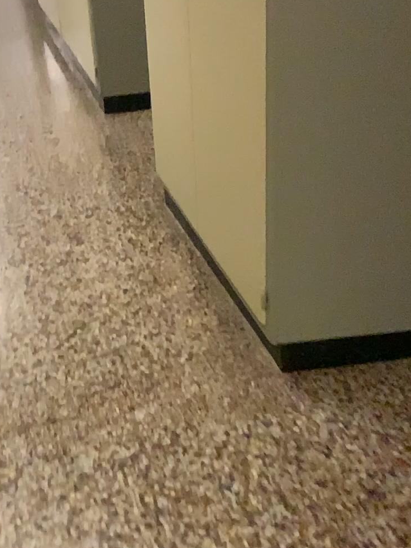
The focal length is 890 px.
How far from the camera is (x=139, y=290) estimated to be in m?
2.89

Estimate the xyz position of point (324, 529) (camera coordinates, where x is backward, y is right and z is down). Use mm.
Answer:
(-1905, 253, 544)

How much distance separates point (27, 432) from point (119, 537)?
47 centimetres

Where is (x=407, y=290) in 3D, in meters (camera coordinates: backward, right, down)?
(-2.33, 0.51, 0.04)

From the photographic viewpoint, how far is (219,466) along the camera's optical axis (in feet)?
6.89

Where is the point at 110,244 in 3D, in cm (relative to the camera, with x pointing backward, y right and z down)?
(-321, -34, -11)

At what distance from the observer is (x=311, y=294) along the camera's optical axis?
229 centimetres

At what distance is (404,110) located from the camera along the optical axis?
2116mm

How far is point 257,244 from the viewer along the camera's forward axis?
7.55 ft

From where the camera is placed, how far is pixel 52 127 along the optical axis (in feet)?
14.6

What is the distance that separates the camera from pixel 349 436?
85.8 inches

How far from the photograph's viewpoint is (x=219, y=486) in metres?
2.03

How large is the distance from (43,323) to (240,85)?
0.97 m

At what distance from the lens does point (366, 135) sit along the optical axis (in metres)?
2.13
